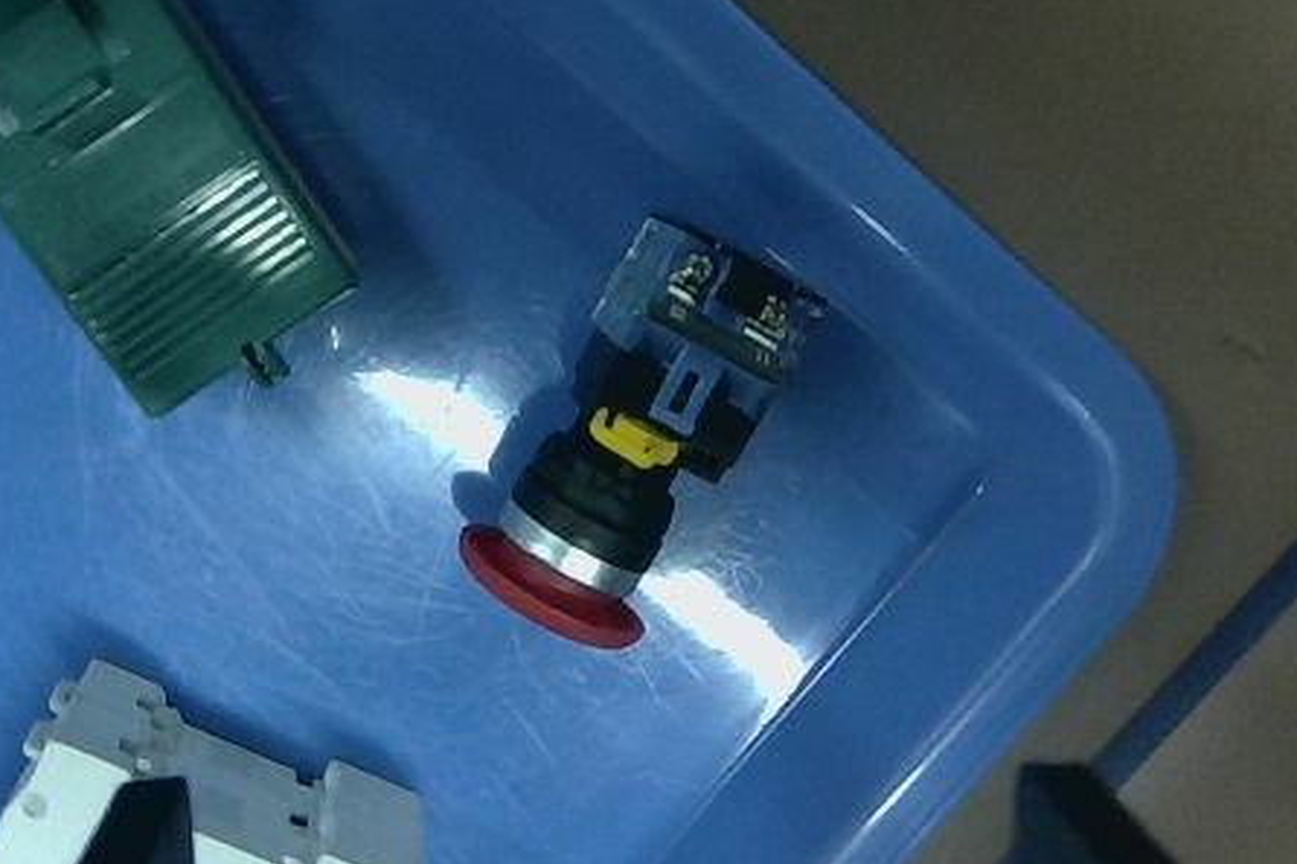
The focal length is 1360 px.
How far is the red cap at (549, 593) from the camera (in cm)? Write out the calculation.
Actual size ≈ 3.8 cm
Edge pixels: (460, 543), (634, 642)
Size in the image = √((634 − 460)² + (642 − 543)²) = 200 px
Depth = focal length × actual size ÷ size in the image = 1360 × 3.8 ÷ 200 = 25.8 cm
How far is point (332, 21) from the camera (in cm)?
25.0
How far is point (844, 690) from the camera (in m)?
0.29
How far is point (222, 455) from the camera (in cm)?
27.1
